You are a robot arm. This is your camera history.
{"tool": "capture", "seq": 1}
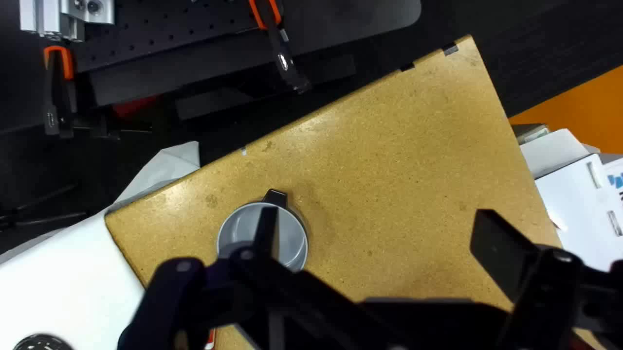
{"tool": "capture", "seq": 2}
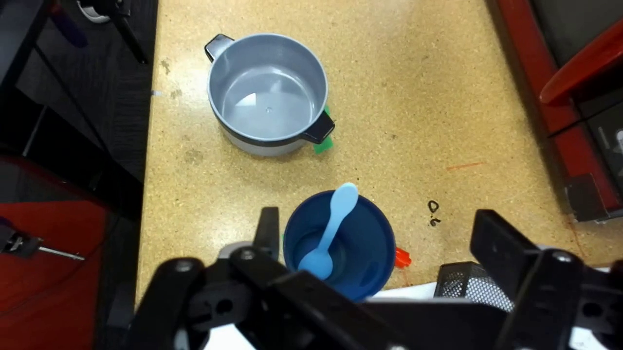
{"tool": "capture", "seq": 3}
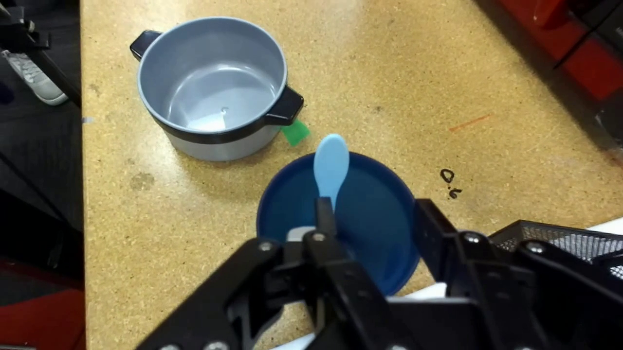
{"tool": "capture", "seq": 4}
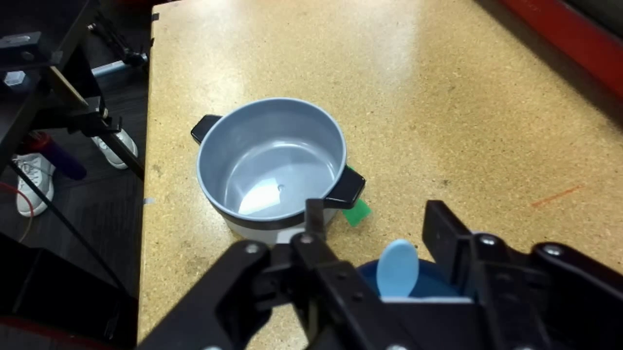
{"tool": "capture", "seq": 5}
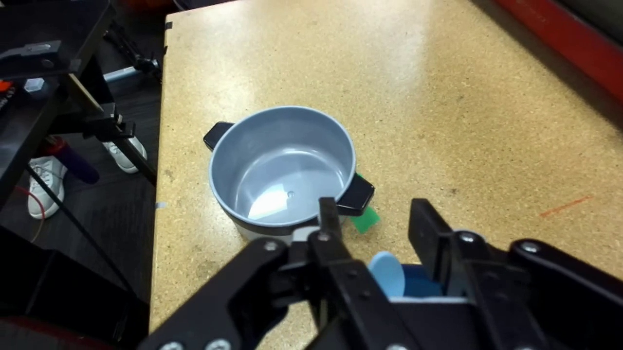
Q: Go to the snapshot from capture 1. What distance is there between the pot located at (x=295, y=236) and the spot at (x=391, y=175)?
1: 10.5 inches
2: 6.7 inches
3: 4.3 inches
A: 2
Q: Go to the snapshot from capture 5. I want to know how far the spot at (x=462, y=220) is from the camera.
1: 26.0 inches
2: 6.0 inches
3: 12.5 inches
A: 3
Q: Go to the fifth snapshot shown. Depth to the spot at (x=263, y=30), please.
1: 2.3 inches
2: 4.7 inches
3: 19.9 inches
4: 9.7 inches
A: 3
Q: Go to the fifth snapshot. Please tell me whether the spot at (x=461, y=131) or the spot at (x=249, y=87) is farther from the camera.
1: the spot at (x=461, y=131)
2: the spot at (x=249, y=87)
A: 2
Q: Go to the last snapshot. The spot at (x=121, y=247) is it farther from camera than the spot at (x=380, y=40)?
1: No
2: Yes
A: 2
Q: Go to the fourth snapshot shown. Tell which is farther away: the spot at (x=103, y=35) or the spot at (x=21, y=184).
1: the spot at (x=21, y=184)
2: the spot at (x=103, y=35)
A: 2
